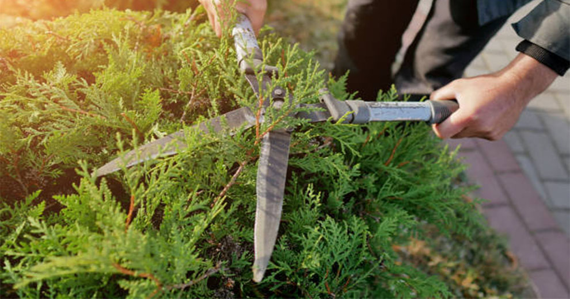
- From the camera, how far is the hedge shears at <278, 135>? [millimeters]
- 636 millimeters
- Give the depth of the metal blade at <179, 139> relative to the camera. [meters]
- 0.594 meters
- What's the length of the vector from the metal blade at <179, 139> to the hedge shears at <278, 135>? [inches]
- 5.2 inches
